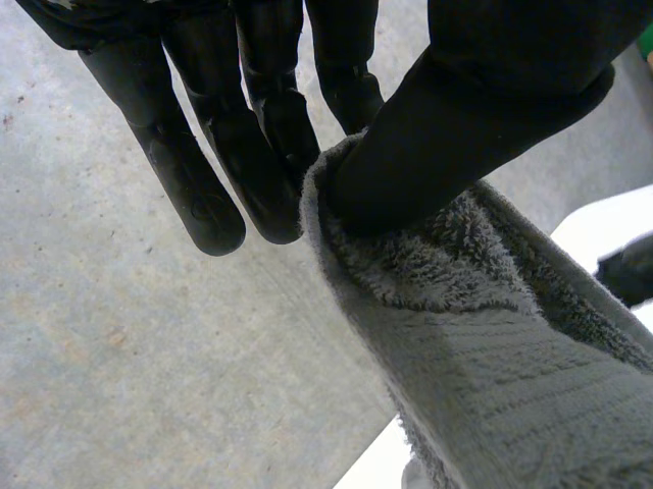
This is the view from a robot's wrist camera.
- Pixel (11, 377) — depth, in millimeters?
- 547 millimeters
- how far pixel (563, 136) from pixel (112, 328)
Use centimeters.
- 107 centimeters
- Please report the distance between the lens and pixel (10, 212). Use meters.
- 0.58 meters
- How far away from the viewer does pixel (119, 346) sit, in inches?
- 23 inches
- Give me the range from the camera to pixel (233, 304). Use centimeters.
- 66 centimeters
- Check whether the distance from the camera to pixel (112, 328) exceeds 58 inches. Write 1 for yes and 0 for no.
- 0
